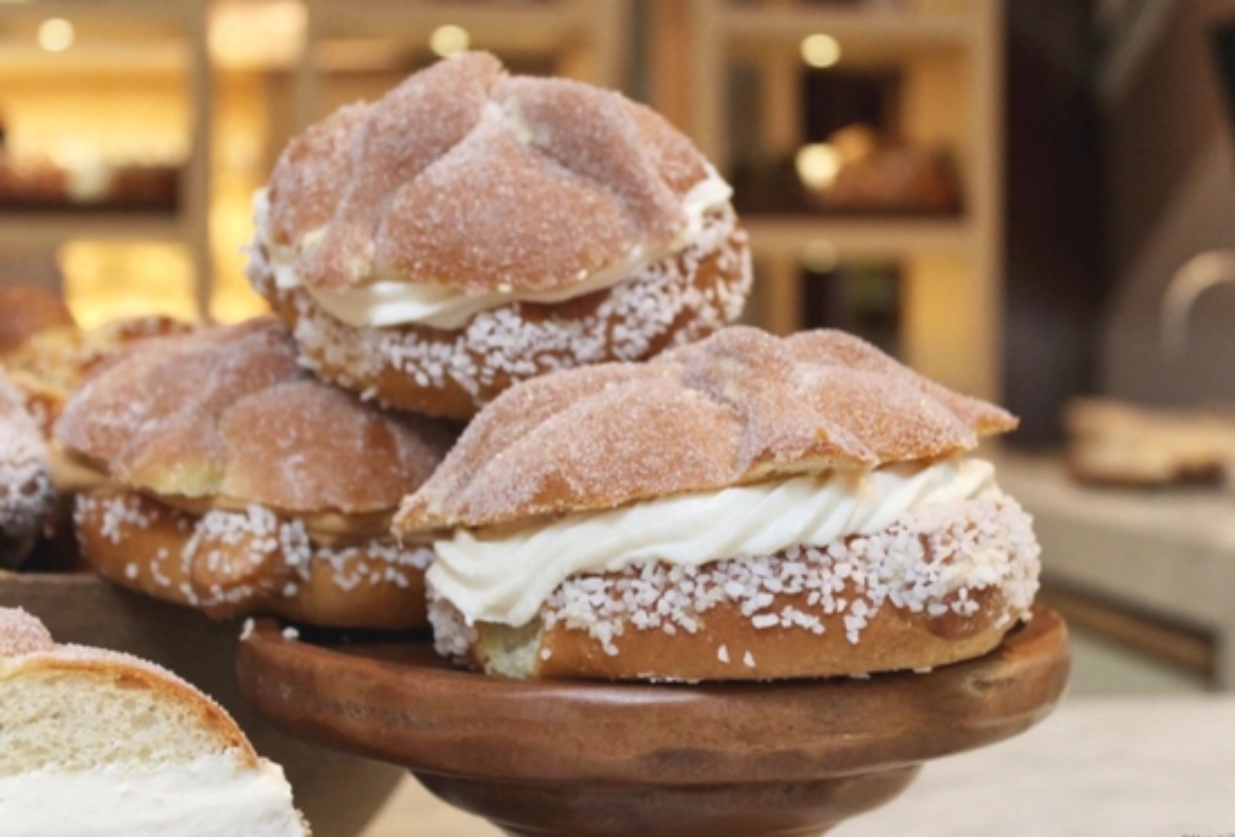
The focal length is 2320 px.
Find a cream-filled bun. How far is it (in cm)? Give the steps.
Pixel: (724, 521)
Opposite edges: (400, 530), (1020, 512)
Apparent size = √((1020 − 400)² + (530 − 512)²) = 620 px
Real size ≈ 12.2 cm
Distance from the camera = focal length × real size / apparent size = 2320 × 12.2 / 620 = 45.7 cm
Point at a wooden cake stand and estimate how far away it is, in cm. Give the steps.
Pixel: (652, 734)
Opposite edges: (248, 694), (1036, 721)
Apparent size = √((1036 − 248)² + (721 − 694)²) = 788 px
Real size ≈ 15.4 cm
Distance from the camera = focal length × real size / apparent size = 2320 × 15.4 / 788 = 45.3 cm
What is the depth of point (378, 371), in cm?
52.9
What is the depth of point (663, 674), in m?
0.450
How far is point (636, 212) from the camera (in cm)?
52.3
